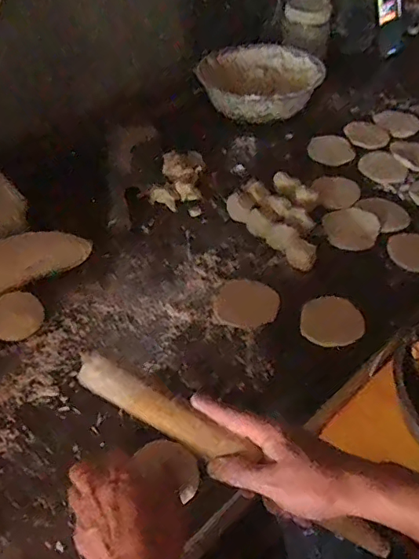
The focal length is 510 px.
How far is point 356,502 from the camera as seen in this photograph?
368 millimetres

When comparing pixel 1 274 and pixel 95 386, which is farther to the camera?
pixel 1 274

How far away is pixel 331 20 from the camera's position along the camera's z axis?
121.2 centimetres

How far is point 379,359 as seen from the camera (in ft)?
2.431

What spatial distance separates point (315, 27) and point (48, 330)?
944mm

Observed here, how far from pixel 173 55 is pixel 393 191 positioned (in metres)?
0.448

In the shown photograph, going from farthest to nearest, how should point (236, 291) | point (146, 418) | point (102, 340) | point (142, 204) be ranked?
point (142, 204) → point (236, 291) → point (102, 340) → point (146, 418)

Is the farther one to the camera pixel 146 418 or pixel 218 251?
pixel 218 251

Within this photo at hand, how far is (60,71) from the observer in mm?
832

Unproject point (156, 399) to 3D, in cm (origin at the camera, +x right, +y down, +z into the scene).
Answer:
(-4.9, 10.9, 46.1)

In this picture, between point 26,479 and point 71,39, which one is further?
point 71,39

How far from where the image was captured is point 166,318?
25.05 inches

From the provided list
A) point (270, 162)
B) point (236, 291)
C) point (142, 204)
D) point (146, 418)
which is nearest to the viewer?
point (146, 418)

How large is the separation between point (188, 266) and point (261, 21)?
0.650 metres

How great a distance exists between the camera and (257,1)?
108.8 centimetres

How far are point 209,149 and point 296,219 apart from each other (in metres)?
0.243

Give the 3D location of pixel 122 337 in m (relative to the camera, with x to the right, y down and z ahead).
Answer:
(-0.104, 0.070, 0.610)

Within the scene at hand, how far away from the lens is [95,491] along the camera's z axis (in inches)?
16.00

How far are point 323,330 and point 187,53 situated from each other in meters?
0.614

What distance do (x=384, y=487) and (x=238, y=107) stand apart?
0.756 m

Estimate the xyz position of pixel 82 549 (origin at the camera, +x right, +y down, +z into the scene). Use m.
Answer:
(-0.101, 0.214, 0.387)

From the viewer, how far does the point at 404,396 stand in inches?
26.55

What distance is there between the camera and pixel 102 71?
2.881 ft
